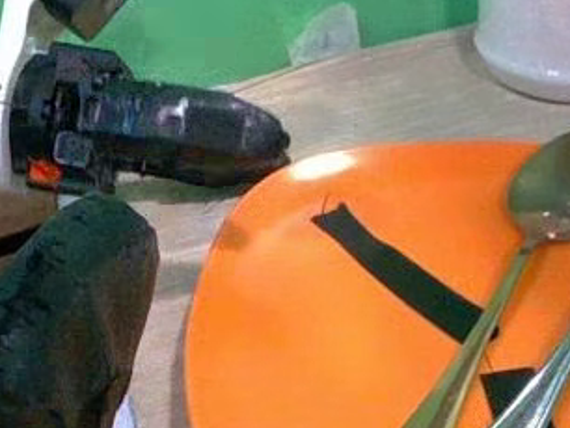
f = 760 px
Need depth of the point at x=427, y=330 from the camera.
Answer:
10.3 in
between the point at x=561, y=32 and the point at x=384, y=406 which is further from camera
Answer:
the point at x=561, y=32
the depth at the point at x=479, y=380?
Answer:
9.4 in
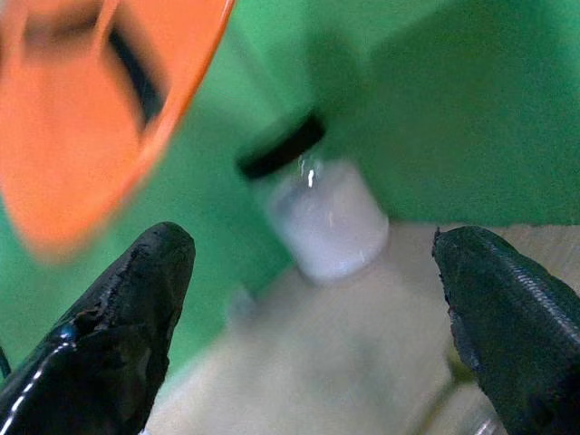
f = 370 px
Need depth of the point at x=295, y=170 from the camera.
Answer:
13.4 in
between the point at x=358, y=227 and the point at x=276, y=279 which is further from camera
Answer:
the point at x=276, y=279
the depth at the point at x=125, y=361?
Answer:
2.5 in
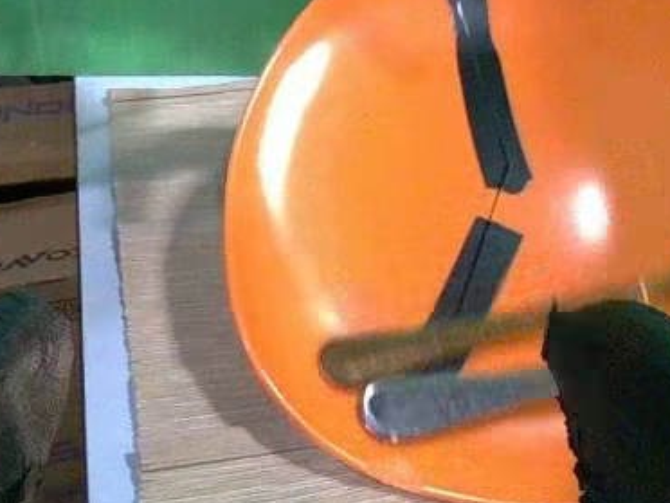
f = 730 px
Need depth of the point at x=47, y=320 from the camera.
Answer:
3.6 in
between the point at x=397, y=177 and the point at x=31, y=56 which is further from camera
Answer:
the point at x=31, y=56
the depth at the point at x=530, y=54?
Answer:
11.2 in
